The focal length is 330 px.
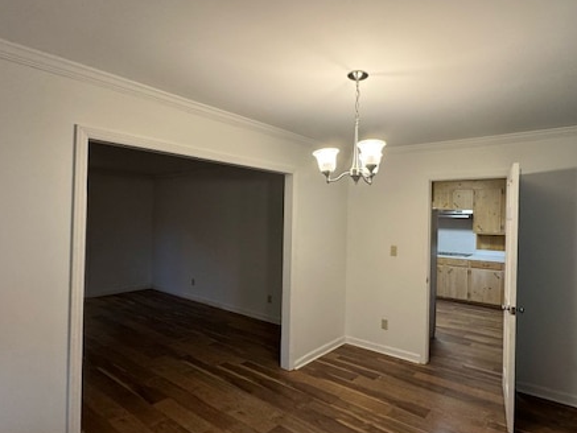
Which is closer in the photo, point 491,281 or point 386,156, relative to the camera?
point 386,156

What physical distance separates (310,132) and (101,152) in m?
3.39

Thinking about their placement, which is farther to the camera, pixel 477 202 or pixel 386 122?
pixel 477 202

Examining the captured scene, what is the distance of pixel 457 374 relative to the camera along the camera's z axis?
10.5ft

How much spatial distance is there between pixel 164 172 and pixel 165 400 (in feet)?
15.1

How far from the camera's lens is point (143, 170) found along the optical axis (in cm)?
658

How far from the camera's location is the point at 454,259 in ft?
19.9

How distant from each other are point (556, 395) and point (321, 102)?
321 cm

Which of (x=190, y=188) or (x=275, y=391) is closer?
(x=275, y=391)

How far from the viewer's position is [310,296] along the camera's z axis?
358 cm

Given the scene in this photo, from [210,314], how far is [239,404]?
274 centimetres

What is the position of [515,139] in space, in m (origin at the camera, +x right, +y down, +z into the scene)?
(2.13, -0.72, 2.88)

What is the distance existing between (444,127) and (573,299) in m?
1.85

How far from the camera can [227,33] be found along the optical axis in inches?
61.2

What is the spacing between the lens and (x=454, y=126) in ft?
8.98

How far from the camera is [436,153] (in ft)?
11.1

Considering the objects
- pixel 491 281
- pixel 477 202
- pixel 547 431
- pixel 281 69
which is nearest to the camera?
pixel 281 69

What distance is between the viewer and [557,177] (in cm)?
267

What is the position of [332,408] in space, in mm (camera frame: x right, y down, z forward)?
(375, 1577, 2697)

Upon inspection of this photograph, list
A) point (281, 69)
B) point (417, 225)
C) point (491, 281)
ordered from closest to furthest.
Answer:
point (281, 69) < point (417, 225) < point (491, 281)

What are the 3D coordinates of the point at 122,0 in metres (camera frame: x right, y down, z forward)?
(-0.64, -0.85, 1.39)

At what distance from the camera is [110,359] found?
3747 millimetres

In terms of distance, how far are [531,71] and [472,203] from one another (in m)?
3.28
